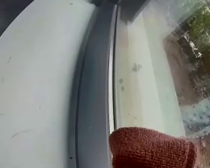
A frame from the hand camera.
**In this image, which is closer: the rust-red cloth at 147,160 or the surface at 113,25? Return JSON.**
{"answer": "rust-red cloth at 147,160"}

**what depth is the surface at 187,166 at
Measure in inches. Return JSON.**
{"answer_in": 2.1}

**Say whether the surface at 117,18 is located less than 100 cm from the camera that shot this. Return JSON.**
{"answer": true}

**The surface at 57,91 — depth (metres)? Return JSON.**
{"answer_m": 0.330}

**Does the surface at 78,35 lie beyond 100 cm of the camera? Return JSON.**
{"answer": false}

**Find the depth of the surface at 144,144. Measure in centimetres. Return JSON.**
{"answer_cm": 7.2}

